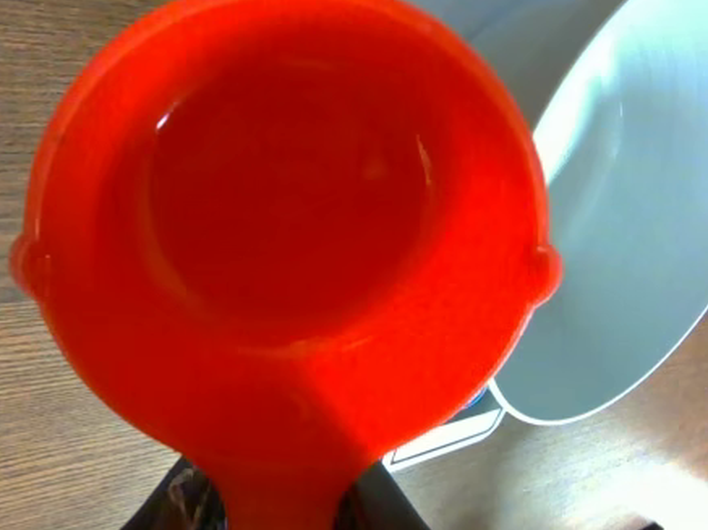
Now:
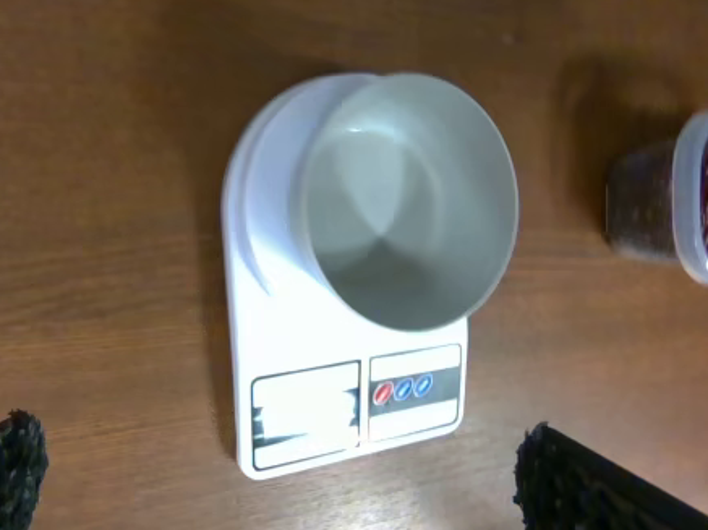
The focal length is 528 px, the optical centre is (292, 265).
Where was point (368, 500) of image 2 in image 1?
hidden
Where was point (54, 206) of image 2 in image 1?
out of view
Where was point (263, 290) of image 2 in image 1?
hidden
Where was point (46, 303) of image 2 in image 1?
out of view
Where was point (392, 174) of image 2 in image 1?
[562, 114]
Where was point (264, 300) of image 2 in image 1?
hidden
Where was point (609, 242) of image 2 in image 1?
out of view
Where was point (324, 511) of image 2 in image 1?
hidden
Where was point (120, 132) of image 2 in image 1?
out of view
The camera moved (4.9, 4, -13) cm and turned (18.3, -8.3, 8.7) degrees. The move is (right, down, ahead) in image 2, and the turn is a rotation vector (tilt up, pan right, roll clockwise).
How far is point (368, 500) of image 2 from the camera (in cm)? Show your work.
Same point in image 1: hidden, so can't triangulate
Estimated depth ≈ 33.9 cm
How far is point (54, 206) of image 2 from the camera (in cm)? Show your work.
Same point in image 1: out of view, so can't triangulate
Estimated depth ≈ 26.4 cm
